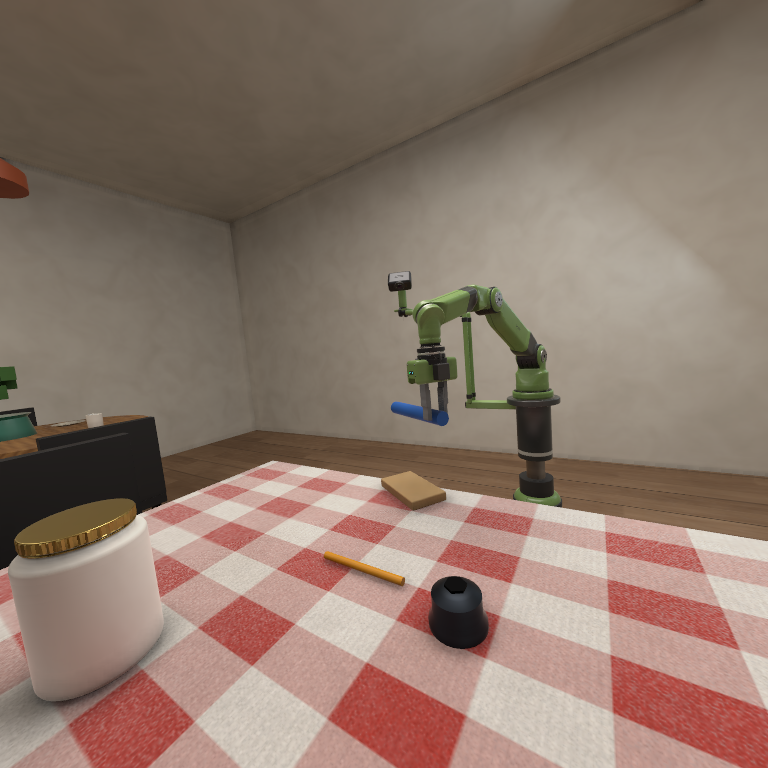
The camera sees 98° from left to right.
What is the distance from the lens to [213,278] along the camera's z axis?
4.957 m

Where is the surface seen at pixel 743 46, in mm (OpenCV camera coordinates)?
(2359, -2215, 2184)

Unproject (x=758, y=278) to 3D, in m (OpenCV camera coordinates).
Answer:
(2.574, -0.725, 2.287)

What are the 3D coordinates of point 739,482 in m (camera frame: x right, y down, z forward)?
(2.506, 0.694, 2.345)

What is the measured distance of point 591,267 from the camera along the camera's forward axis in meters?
2.783

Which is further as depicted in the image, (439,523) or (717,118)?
(717,118)

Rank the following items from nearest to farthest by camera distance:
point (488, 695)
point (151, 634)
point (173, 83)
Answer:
point (488, 695) → point (151, 634) → point (173, 83)

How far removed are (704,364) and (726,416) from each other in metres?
0.412

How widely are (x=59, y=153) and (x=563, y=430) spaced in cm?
548.7

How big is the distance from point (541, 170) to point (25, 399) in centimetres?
533.8

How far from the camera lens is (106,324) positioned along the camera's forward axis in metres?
3.866

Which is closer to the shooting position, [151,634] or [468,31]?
[151,634]

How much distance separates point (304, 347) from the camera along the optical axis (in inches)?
184.44

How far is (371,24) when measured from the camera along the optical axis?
2217 mm

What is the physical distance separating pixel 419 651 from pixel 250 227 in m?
5.627

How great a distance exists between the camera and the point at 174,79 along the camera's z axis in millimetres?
2507

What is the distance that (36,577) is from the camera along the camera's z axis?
384 millimetres

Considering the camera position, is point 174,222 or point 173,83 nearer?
point 173,83

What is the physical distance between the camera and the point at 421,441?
12.729 feet

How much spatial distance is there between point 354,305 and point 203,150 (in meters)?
2.155

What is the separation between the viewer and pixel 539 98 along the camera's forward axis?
2.818m

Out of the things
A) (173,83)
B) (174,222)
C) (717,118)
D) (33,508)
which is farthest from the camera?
(174,222)
